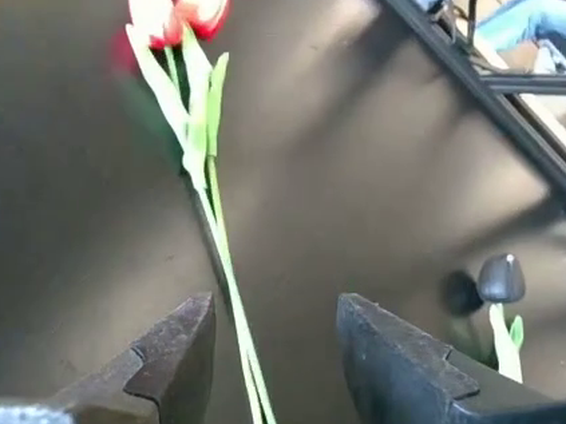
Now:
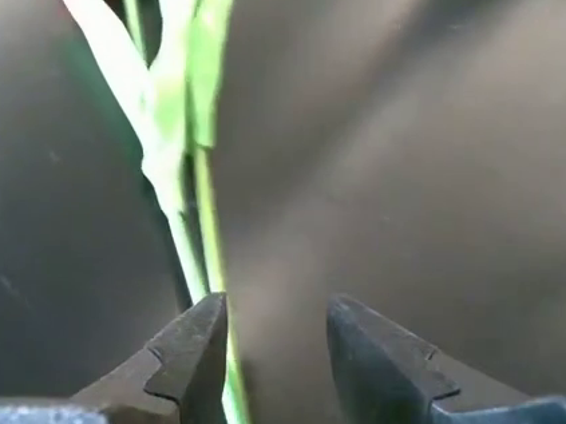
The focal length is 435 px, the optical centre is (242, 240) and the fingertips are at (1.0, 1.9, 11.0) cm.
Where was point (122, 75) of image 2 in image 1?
[167, 109]
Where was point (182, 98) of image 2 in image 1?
[205, 129]
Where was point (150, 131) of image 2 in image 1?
[189, 143]
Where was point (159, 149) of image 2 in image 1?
[193, 152]
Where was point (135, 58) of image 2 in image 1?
[178, 98]
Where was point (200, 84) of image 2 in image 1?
[211, 123]
